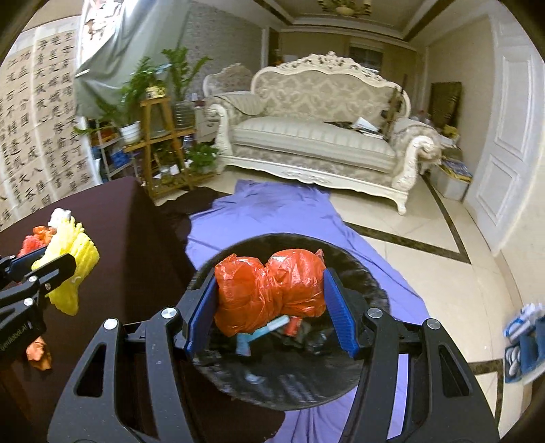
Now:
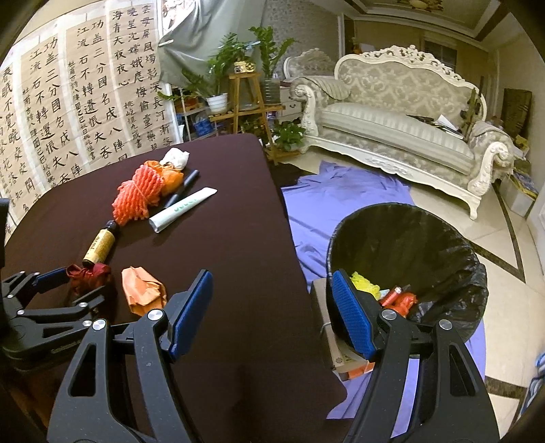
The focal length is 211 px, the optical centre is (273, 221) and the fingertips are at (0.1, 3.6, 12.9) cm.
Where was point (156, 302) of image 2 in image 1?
[43, 358]
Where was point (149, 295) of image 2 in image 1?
[38, 353]
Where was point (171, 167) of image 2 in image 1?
[52, 231]
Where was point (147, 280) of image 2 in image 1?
[36, 342]
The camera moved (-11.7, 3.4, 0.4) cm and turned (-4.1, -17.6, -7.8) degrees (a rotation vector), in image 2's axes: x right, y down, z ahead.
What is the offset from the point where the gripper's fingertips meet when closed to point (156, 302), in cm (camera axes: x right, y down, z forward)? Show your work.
In image 1: (43, 358)
Lens distortion: too large to triangulate
Estimated depth ≈ 13.5 cm
Right of the camera ≈ -9.0 cm
Down from the camera ≈ 6.3 cm
Offset = (right, down, depth) − fingertips = (-9.0, 6.3, 13.5) − (0.1, 3.6, 12.9) = (-9.1, 2.7, 0.6) cm
Between the fingers? no
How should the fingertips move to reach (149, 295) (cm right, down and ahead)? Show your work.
In image 1: (38, 353)
Lens distortion: too large to triangulate
Estimated depth ≈ 13.4 cm
Right of the camera ≈ -9.6 cm
Down from the camera ≈ 5.8 cm
Offset = (right, down, depth) − fingertips = (-9.6, 5.8, 13.4) − (0.1, 3.6, 12.9) = (-9.7, 2.2, 0.5) cm
Between the fingers? no
